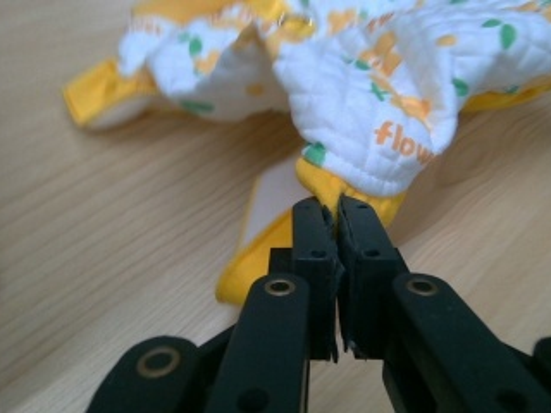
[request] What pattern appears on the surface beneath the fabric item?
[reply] The surface has a light wood-grain pattern.
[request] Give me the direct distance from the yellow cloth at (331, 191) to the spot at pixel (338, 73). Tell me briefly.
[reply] About 4.8 centimetres.
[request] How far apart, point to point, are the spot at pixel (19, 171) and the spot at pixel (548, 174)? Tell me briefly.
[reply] Straight line: 27.2 centimetres.
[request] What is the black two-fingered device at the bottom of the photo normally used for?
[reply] Gripping and holding objects
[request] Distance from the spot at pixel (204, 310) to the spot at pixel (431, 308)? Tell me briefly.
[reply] About 10.8 centimetres apart.
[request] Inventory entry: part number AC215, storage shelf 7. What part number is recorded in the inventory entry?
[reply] The recorded part number is AC215.
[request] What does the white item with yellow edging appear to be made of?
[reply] It appears to be made of quilted fabric.
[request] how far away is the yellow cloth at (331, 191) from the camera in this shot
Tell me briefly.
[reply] It's about 11.4 centimetres away.
